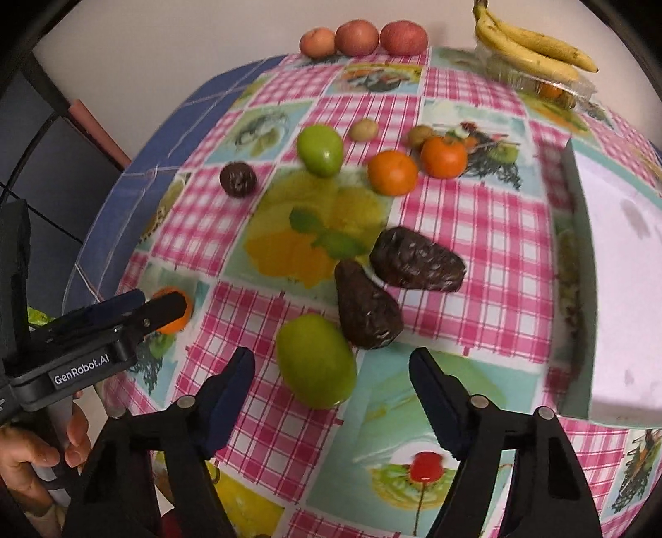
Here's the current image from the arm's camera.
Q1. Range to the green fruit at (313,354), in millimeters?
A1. Along the camera's viewing axis, the green fruit at (313,354) is 116 mm out.

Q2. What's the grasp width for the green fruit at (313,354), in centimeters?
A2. To grasp the green fruit at (313,354), the gripper must open about 3.7 cm.

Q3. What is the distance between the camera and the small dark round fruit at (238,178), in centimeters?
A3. The distance from the camera to the small dark round fruit at (238,178) is 19.3 cm.

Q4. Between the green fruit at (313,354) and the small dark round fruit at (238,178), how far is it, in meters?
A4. The estimated distance from the green fruit at (313,354) to the small dark round fruit at (238,178) is 0.161 m.

